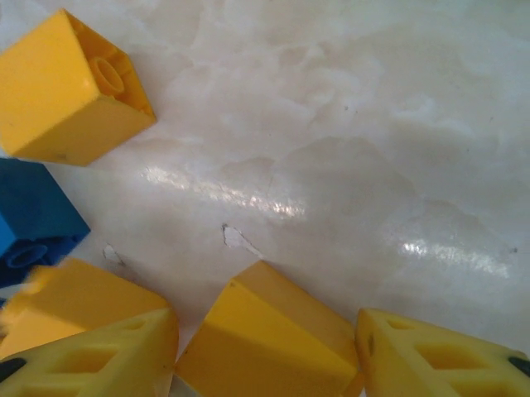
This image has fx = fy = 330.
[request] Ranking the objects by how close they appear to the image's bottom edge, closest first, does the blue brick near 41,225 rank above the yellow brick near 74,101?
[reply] yes
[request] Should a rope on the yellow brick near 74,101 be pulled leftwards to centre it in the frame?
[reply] no
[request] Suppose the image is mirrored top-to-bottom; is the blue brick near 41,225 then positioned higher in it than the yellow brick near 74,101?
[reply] yes
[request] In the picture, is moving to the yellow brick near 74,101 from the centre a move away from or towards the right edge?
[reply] away from
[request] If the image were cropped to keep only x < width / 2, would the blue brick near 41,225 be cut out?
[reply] no
